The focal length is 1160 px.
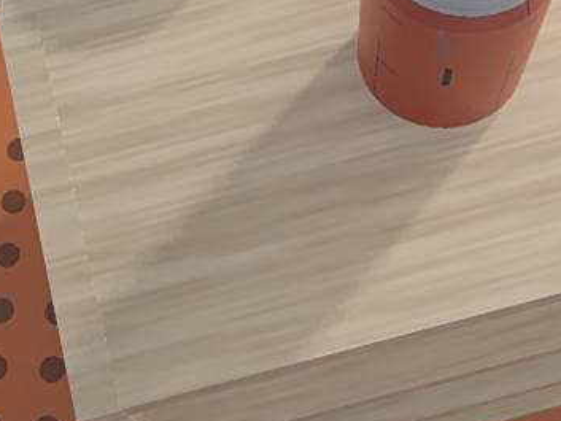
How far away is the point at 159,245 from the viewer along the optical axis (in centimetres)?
45.8

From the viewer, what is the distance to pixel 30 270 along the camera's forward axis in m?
0.924

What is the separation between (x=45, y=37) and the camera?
0.488 m

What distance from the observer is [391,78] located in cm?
43.8

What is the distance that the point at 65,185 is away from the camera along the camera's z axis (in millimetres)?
467

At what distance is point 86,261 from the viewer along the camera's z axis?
457mm

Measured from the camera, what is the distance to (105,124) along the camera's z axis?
475 mm
